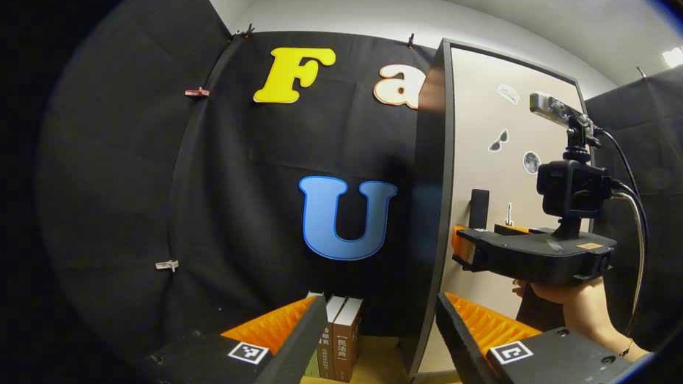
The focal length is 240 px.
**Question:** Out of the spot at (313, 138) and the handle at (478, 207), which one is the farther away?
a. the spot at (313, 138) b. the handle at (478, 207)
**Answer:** a

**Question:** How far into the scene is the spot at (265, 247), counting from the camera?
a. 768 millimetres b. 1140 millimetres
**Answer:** a

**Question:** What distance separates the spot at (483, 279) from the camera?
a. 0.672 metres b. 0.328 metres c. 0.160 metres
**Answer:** b

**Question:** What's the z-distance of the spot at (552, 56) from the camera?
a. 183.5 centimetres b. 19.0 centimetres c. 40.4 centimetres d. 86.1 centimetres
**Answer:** d

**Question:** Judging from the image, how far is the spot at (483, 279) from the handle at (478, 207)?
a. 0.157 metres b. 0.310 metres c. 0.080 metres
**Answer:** a

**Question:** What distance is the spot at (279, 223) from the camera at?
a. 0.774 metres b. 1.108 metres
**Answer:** a

